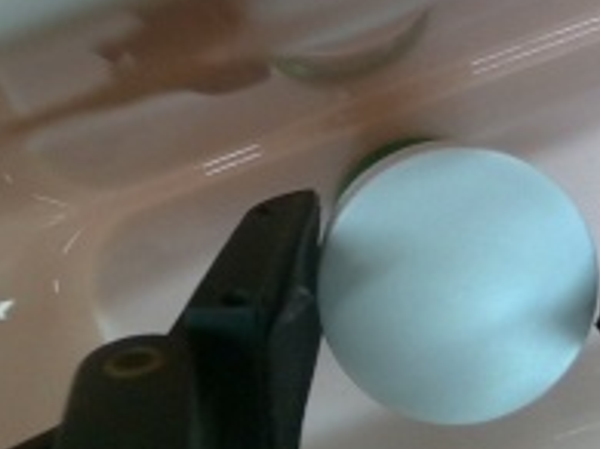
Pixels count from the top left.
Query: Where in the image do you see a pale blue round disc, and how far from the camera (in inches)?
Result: (456, 293), 3.5 inches
